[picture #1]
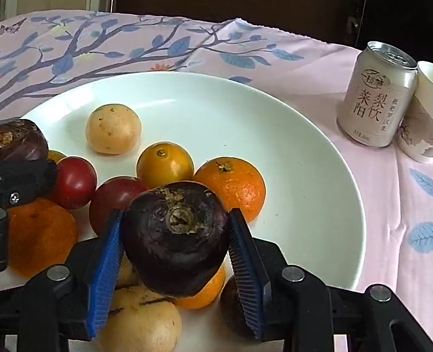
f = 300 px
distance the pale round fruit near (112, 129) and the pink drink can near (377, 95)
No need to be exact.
23 cm
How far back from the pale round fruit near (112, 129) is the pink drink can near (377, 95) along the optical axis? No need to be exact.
3 cm
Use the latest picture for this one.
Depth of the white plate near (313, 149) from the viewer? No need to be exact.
22 cm
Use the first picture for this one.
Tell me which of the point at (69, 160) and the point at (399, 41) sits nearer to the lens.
the point at (69, 160)
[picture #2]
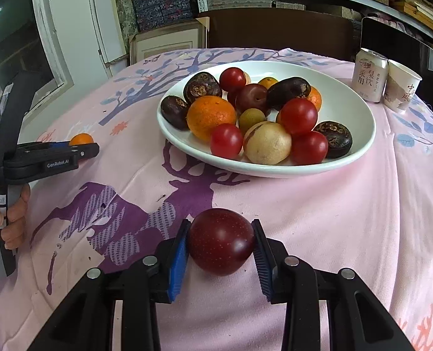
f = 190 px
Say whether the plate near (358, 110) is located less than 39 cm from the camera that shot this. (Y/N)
Y
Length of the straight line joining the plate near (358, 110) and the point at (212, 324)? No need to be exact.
26 cm
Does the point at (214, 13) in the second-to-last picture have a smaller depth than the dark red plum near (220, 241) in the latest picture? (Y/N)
N
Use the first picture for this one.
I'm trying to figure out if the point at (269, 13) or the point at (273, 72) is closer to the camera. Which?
the point at (273, 72)
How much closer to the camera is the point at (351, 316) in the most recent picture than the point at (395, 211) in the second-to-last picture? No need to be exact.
18 cm
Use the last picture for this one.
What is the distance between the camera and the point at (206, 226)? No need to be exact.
10 cm
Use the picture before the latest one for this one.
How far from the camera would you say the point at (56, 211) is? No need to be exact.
14 cm
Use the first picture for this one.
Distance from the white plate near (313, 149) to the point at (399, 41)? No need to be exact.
85 cm
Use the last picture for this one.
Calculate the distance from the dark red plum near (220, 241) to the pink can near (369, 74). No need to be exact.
34 cm
